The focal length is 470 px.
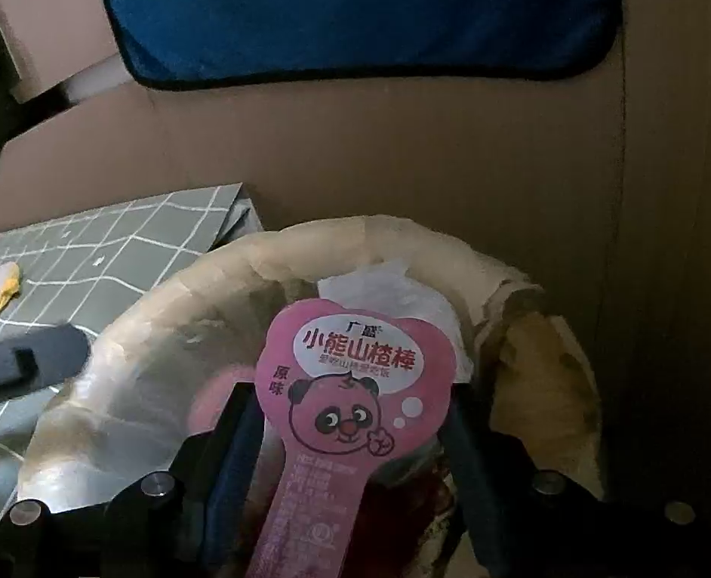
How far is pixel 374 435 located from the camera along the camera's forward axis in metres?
0.106

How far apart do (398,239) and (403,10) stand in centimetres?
15.8

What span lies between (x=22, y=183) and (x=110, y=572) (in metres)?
0.545

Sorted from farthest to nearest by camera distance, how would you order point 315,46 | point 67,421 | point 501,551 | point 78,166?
point 78,166 → point 315,46 → point 67,421 → point 501,551

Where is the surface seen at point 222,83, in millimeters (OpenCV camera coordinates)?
(-99, -152, 313)

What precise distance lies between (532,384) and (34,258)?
0.450 m

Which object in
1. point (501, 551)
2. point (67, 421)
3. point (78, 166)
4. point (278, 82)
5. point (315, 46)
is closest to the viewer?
point (501, 551)

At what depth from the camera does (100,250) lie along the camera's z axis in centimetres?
34.7

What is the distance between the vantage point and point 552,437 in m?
0.122

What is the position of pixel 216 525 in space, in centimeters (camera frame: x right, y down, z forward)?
(-2.4, 4.1, 7.1)

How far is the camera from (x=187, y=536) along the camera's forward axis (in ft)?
0.218

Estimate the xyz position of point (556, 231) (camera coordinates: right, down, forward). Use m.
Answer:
(0.159, -0.044, 0.341)

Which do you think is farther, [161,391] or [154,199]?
[154,199]

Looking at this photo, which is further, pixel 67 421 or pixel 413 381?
pixel 67 421

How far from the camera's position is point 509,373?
0.146 metres

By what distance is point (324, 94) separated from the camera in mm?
313

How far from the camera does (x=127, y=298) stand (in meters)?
0.293

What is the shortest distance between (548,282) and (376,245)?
224mm

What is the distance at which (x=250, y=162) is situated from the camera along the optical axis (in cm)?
36.2

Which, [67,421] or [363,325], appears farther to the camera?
[67,421]

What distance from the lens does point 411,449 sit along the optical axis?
4.10 inches

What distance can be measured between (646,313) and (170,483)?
41.0 cm

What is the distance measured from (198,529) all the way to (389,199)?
31.6cm
